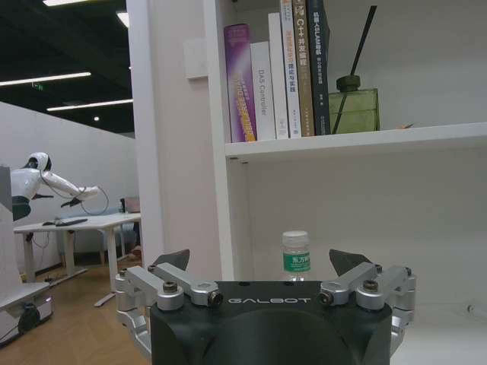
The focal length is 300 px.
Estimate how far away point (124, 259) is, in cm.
400.7
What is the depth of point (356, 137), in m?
0.416
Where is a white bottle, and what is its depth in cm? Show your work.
Location: (297, 262)
Edge pixels: (283, 256), (309, 256)
Apparent size = 309 - 283 = 26 px
Actual size ≈ 3.9 cm
Distance from the camera = focal length · actual size / apparent size = 300 · 3.9 / 26 = 45.0 cm
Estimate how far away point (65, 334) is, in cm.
214.7
